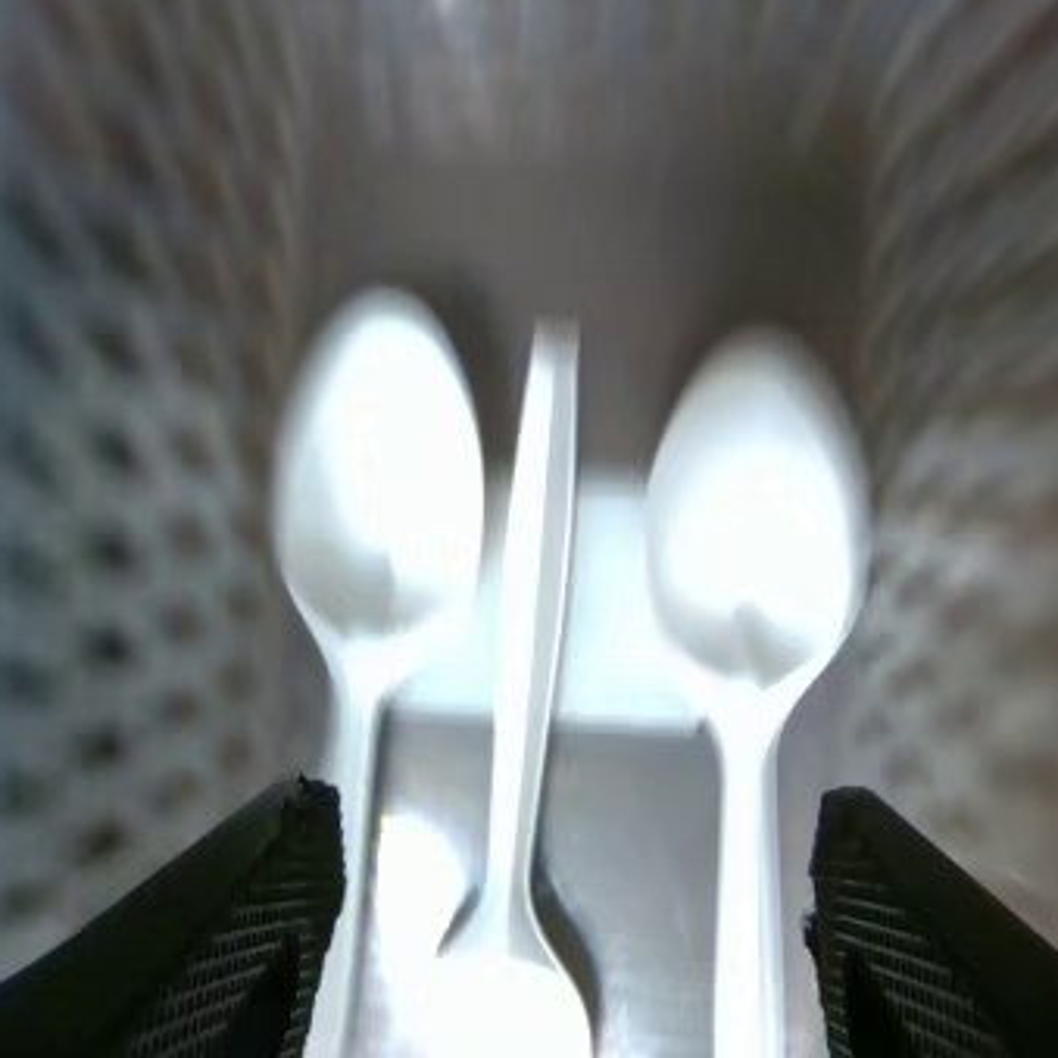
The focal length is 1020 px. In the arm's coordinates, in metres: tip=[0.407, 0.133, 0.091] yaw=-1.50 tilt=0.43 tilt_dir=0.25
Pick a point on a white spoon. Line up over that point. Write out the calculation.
White spoon: at (500, 997)
Going straight down, the gripper lands at: (614, 672)
Offset right in the image ≈ -0.021 m
Offset up in the image ≈ -0.062 m
Image right, in the arm's axes = (cos(yaw), sin(yaw)) = (cos(-1.50), sin(-1.50)) = (0.071, -0.997)
Image up, in the arm's axes = (-sin(yaw), cos(yaw)) = (0.997, 0.071)
Move = offset right × image right + offset up × image up = -0.021 × (0.071, -0.997) + (-0.062) × (0.997, 0.071) = (-0.063, 0.017) m
New position = tip + move = (0.407, 0.133) + (-0.063, 0.017) = (0.344, 0.150) m
Distance to move = √((-0.063)² + 0.017²) = 0.065 m
Already lined up (within 0.02 m)? 0.065 ≥ 0.02, so no
